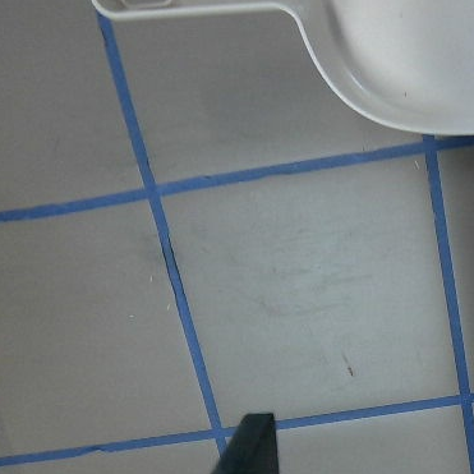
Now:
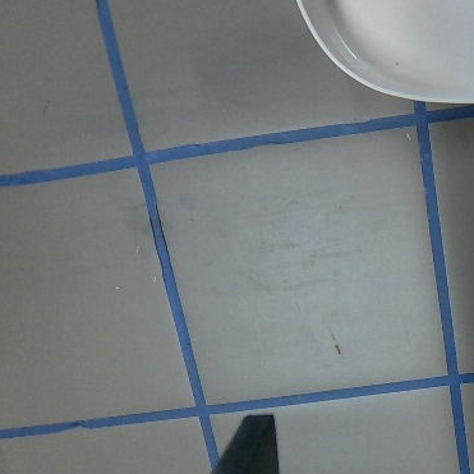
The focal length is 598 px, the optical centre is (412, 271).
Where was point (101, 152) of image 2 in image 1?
[113, 185]
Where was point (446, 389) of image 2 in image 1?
[458, 407]
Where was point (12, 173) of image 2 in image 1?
[25, 207]
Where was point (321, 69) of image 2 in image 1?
[329, 99]
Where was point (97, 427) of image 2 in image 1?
[117, 450]
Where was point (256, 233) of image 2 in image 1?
[267, 261]
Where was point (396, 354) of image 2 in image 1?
[409, 376]
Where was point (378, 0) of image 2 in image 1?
[385, 30]
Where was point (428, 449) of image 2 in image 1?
[441, 466]
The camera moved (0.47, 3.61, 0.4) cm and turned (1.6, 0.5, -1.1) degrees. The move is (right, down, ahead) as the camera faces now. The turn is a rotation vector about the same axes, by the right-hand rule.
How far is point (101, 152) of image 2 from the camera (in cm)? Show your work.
Match in image 1: (113, 185)
Lens distortion: small
Corrected for the turn = (113, 185) rotated by (-1.6, -0.5, 1.1) degrees = (109, 196)
Disparity in y = 196 - 152 = 44 px
Pixels from centre = 196 - 271 = -75 px
Depth = (focal length * move down - pixels from centre * move ahead) / disparity = (598 * 3.61 - (-75) * 0.4) / 44 = (2158.78 - (-30)) / 44 = 2188.78 / 44 = 49.7 cm
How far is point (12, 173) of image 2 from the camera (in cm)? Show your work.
Match in image 1: (25, 207)
Lens distortion: small
Corrected for the turn = (25, 207) rotated by (-1.6, -0.5, 1.1) degrees = (20, 216)
Disparity in y = 216 - 173 = 43 px
Pixels from centre = 216 - 271 = -55 px
Depth = (focal length * move down - pixels from centre * move ahead) / disparity = (598 * 3.61 - (-55) * 0.4) / 43 = (2158.78 - (-22)) / 43 = 2180.78 / 43 = 50.7 cm
